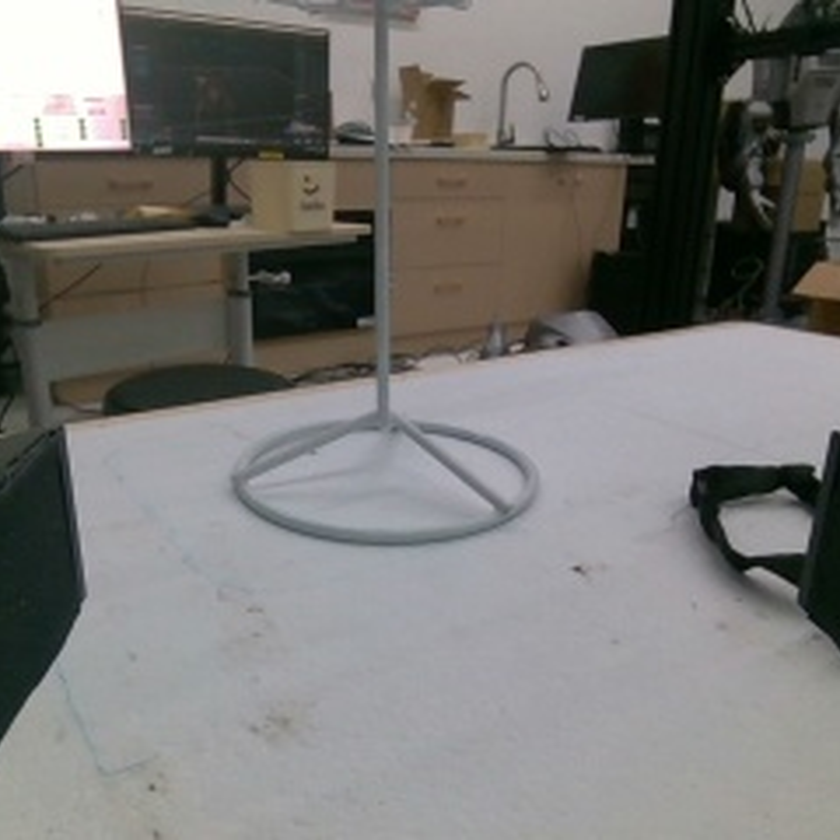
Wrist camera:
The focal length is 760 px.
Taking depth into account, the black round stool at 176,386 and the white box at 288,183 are 572 millimetres apart.
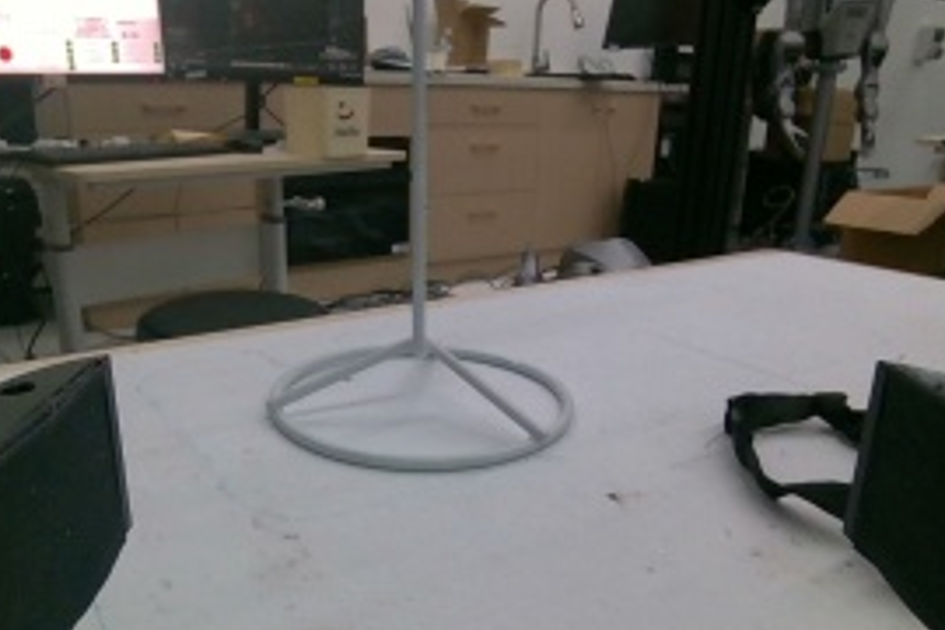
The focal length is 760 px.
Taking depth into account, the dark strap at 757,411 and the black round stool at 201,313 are 1071 millimetres apart.
